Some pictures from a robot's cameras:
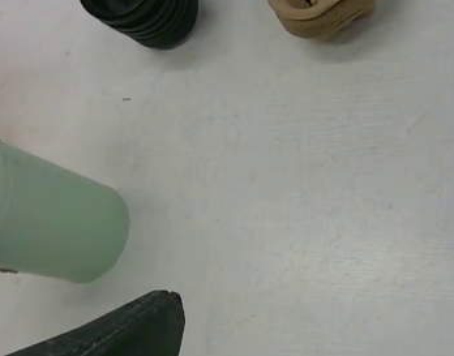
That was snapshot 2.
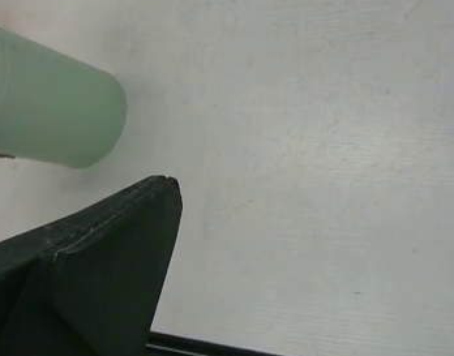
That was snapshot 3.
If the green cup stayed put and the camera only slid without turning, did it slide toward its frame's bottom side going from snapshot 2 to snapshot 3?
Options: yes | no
yes
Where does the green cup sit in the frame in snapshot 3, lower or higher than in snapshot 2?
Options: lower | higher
higher
